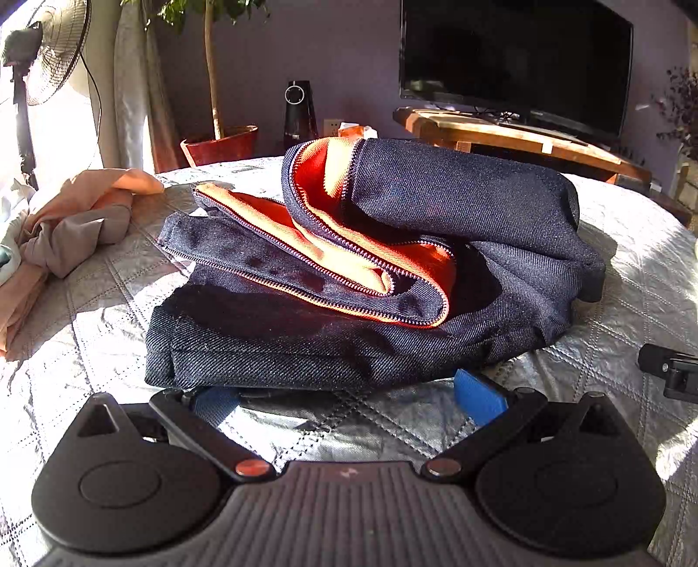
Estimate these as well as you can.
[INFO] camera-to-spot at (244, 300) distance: 17cm
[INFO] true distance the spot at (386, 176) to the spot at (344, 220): 3cm
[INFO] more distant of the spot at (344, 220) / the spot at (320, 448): the spot at (344, 220)
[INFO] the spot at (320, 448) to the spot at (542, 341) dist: 13cm
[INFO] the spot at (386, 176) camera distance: 17cm
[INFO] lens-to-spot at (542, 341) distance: 16cm
